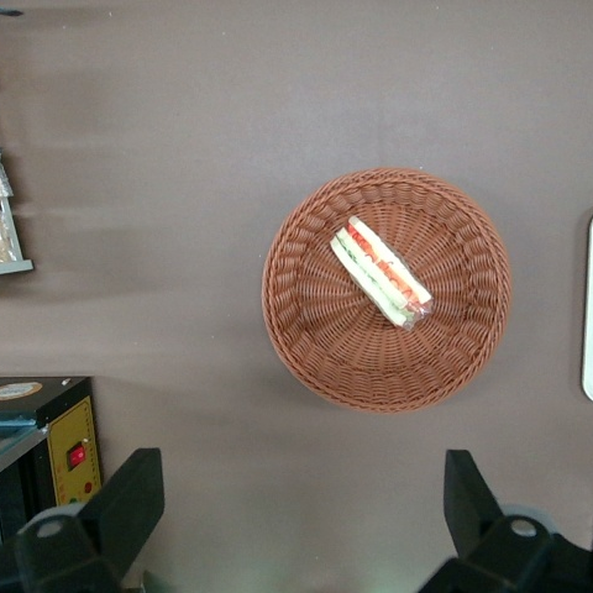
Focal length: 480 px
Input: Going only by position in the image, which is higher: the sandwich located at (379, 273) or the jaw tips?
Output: the sandwich located at (379, 273)
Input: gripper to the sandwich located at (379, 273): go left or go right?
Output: right
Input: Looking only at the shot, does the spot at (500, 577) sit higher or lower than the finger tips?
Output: lower
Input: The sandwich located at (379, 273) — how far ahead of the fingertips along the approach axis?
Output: about 36.4 centimeters
